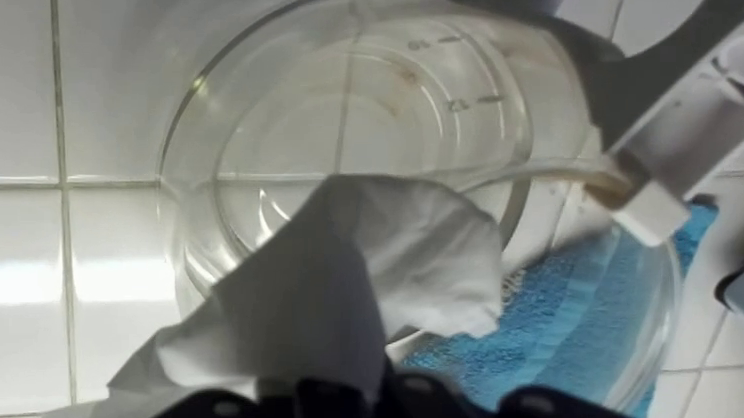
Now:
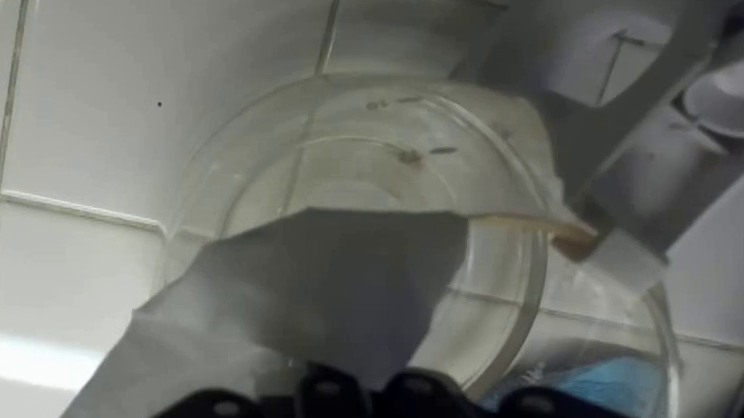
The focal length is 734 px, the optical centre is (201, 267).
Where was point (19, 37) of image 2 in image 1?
[55, 26]
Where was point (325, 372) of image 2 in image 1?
on the gripper
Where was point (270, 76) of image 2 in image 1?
[308, 12]
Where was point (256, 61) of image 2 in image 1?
[293, 0]
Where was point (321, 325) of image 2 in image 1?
moved
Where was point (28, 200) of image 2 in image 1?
[94, 182]
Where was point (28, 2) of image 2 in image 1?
out of view
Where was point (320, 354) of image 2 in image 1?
on the gripper
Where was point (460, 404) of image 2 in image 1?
on the gripper
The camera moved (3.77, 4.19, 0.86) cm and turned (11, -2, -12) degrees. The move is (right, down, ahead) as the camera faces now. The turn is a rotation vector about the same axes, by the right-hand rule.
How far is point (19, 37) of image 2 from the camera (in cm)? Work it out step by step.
Match in image 1: (55, 26)
Lens distortion: small
Corrected for the turn = (55, 26) rotated by (-11, 2, 12) degrees = (124, 154)
Disparity in y = 154 − 37 = 117 px
Pixels from centre = 154 − 267 = -113 px
Depth = (focal length × move down − pixels from centre × move ahead) / disparity = (734 × 4.19 − (-113) × 0.86) / 117 = (3075.46 − (-97.18)) / 117 = 3172.64 / 117 = 27.1 cm
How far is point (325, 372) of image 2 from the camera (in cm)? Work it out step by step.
Match in image 1: it moves with the camera, so can't triangulate
Estimated depth ≈ 13.7 cm
